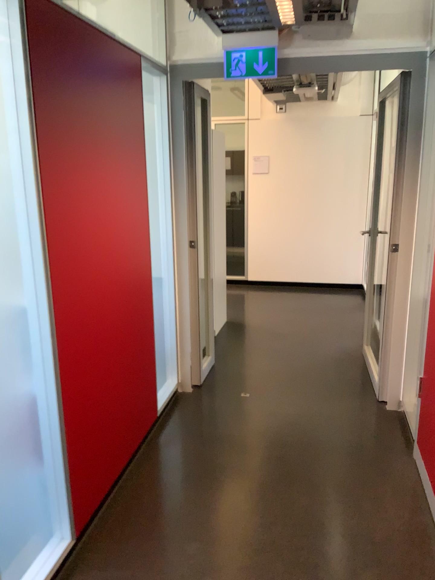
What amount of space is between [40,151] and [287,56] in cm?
178

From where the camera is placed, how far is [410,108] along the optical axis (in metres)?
2.80

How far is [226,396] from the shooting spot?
11.3ft

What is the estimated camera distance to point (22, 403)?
182cm

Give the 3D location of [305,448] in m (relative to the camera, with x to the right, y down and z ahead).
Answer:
(0.51, 0.94, 2.78)

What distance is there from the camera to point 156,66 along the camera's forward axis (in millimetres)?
3004

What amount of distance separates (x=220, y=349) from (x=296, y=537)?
2295mm

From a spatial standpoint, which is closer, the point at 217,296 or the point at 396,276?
the point at 396,276

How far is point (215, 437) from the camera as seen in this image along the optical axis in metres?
2.91

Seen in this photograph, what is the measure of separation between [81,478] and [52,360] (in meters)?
0.59

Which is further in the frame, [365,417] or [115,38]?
[365,417]

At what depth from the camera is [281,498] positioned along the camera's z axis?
7.75 ft

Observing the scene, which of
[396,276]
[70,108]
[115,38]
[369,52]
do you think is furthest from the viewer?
[396,276]

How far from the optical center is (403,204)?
2898mm

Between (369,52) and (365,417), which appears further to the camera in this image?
(365,417)

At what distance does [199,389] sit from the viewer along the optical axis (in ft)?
11.7

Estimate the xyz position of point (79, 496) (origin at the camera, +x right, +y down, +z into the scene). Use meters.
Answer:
(-0.58, 0.90, 2.05)

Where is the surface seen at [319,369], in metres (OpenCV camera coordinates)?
(0.82, 0.68, 3.86)

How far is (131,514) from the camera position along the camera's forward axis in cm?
227

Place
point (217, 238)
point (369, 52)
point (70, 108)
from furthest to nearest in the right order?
point (217, 238)
point (369, 52)
point (70, 108)

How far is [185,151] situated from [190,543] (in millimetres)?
2274

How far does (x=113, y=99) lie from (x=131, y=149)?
0.29 meters

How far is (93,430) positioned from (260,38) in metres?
2.28
